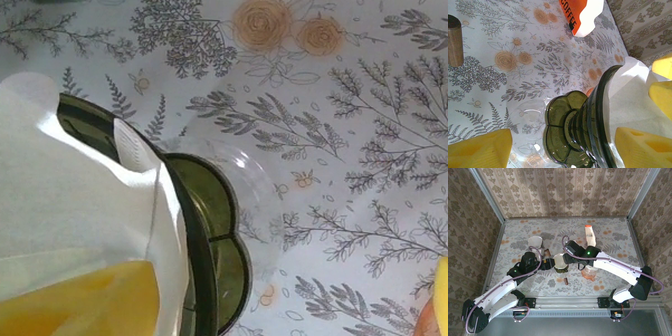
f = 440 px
How big is the gap between the gripper tips and the dripper @ column 203, row 236? Answer in meters.
Answer: 0.022 meters
How deep is the coffee filter @ column 31, row 181 relative to the fingertips, in the gripper's pointing direction? Answer in meters.
Answer: 0.031 meters
From the wrist camera view, is the coffee filter @ column 31, row 181 on the gripper's left side?
Options: Yes | No
Answer: Yes
